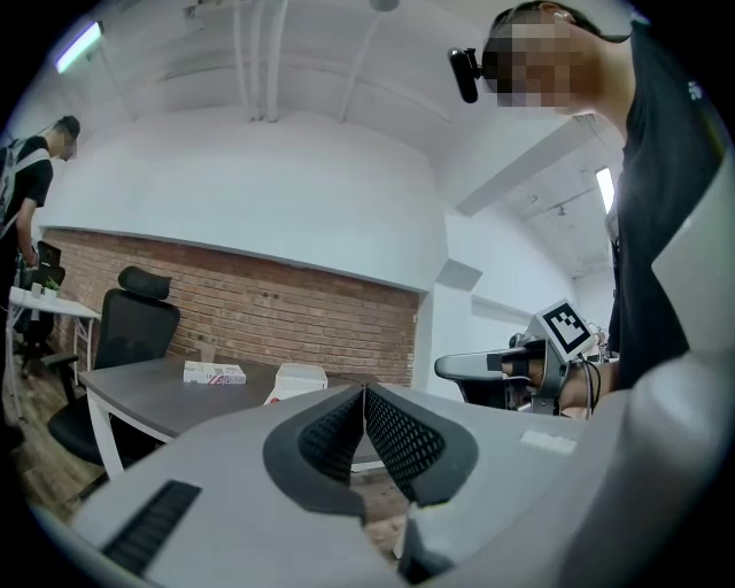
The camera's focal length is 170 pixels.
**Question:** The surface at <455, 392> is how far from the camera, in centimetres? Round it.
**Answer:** 115 centimetres

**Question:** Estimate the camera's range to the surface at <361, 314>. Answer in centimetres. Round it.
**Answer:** 125 centimetres

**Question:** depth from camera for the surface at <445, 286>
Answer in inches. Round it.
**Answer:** 52 inches

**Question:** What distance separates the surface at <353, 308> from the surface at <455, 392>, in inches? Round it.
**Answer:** 40 inches

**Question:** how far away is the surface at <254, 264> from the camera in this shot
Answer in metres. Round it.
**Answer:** 1.06 metres

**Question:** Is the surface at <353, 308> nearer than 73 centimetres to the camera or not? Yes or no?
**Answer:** No

